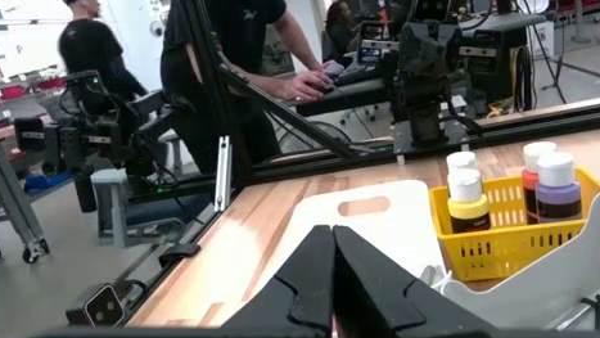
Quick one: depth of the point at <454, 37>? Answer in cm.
52.2
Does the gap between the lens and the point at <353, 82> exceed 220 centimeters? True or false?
false
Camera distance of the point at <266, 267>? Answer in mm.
510
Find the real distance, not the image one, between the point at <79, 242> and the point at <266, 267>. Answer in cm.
322.0
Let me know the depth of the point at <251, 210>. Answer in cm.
70.7
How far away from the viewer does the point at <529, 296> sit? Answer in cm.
30.6
